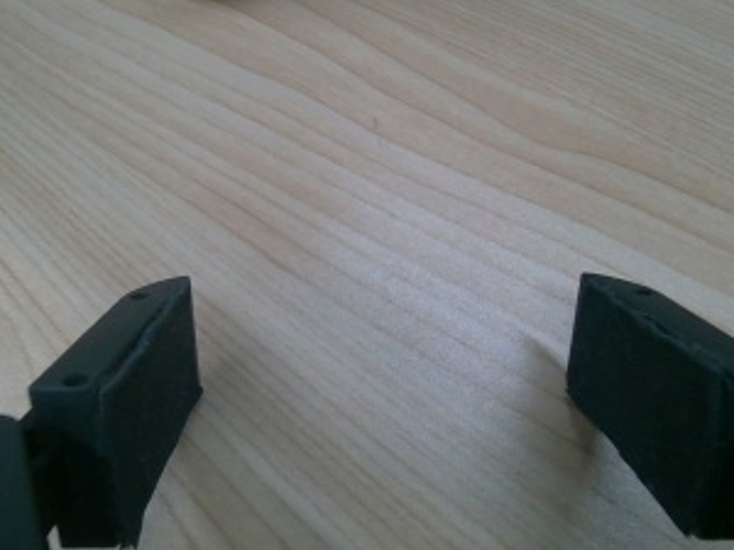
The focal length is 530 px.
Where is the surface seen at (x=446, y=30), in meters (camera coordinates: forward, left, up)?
(0.161, -0.024, 0.074)

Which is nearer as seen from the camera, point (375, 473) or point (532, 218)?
point (375, 473)

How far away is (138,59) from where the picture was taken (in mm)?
148

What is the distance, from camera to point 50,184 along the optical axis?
125mm

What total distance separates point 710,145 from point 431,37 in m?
0.082

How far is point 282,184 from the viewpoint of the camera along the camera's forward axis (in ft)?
0.425

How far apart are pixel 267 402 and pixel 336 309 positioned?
0.024m

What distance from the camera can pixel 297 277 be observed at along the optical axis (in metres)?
0.118

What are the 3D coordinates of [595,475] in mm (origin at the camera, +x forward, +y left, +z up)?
(102, -43, -38)

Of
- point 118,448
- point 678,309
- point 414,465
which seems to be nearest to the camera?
point 118,448

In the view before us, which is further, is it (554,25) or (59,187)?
(554,25)

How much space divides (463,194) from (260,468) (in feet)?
0.256

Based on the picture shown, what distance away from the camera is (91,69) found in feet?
0.476

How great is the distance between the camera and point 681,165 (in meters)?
0.140

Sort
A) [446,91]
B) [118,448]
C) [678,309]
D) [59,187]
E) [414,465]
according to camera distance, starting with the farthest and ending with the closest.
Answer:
[446,91] > [59,187] > [414,465] > [678,309] > [118,448]

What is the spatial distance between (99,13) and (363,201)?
0.348 feet

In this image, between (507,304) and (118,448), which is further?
(507,304)

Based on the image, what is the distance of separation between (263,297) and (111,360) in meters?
0.054

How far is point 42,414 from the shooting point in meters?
0.056

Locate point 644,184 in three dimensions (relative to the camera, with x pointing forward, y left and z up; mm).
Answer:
(137, -69, 23)

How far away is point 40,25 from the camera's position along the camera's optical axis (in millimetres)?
153

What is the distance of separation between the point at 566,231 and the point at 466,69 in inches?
2.27

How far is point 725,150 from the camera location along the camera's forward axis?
0.143 metres
